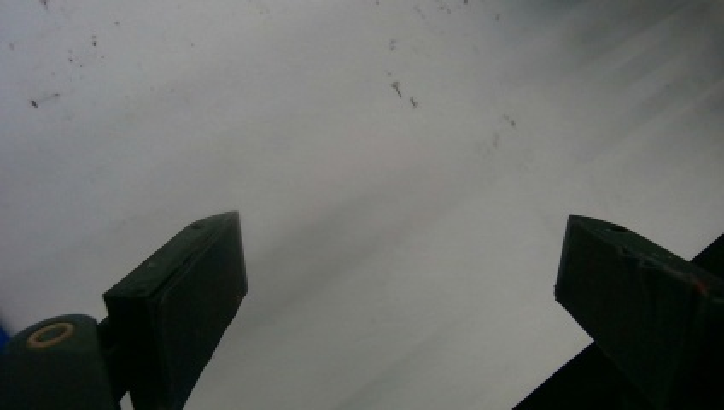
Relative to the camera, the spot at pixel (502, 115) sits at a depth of 18.4cm.
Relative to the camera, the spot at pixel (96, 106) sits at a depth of 14.3cm.
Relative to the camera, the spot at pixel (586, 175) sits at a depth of 19.4cm.
